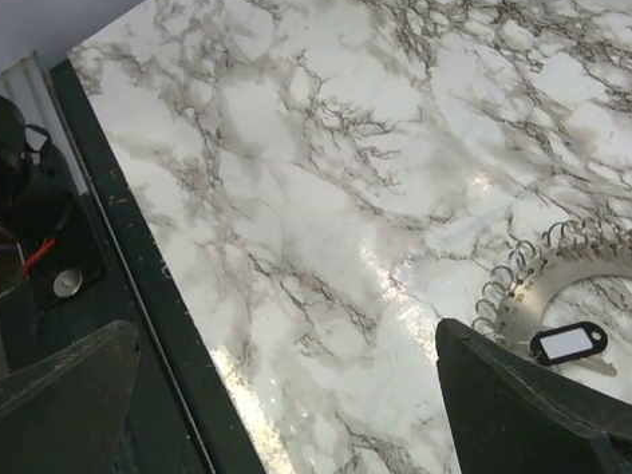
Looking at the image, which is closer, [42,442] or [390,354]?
[42,442]

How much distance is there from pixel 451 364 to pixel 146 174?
1.453 ft

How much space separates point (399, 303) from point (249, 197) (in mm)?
168

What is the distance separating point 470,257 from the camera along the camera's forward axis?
38.0cm

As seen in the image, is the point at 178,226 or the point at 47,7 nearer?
the point at 178,226

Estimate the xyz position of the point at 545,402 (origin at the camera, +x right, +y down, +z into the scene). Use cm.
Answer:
(3.7, 2.7, 8.4)

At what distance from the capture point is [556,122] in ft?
1.364

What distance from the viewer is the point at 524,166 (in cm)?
40.4

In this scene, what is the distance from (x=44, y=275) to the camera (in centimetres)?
47.7

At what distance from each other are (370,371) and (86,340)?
0.263 metres

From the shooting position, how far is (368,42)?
1.697 feet

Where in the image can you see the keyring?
[516,305]

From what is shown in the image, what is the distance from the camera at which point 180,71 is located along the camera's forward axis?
578mm

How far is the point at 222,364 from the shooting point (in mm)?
391

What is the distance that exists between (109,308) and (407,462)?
27.7cm

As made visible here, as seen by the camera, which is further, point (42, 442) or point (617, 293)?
point (617, 293)

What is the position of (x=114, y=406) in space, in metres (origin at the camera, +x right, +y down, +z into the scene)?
(-0.050, 0.042, 0.127)

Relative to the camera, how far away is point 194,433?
372 mm
